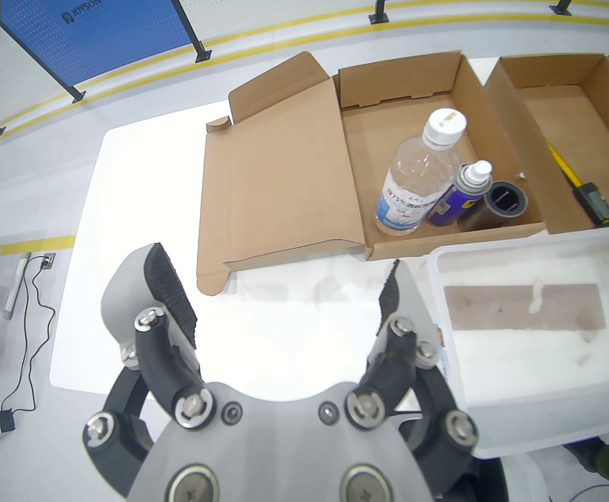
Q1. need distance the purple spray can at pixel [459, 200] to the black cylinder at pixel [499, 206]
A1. 6.4 cm

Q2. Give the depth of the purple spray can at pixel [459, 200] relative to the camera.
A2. 26.7 cm

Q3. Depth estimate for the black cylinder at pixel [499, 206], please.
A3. 27.6 cm

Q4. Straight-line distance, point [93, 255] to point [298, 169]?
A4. 44.5 cm

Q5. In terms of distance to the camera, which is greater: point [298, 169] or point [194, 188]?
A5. Point [194, 188]

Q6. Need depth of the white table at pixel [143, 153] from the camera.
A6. 49.9 cm

